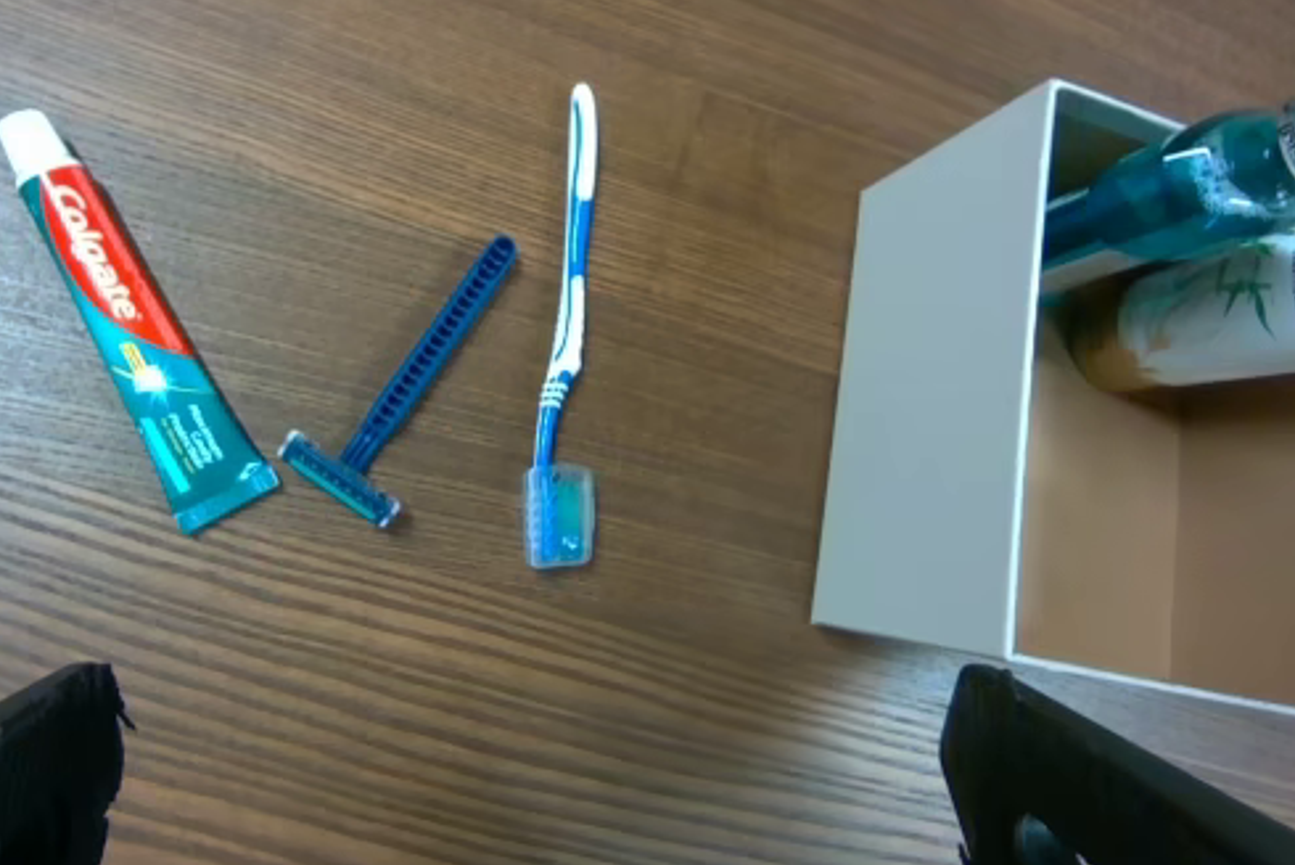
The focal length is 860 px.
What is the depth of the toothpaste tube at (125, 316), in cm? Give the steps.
Physical size ≈ 14.5 cm
Edges: (14, 115), (232, 508)
Apparent size = √((232 − 14)² + (508 − 115)²) = 449 px
Depth = focal length × physical size ÷ apparent size = 860 × 14.5 ÷ 449 = 27.8 cm
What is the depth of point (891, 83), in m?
0.384
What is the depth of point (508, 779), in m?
0.299
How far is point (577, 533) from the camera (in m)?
0.311
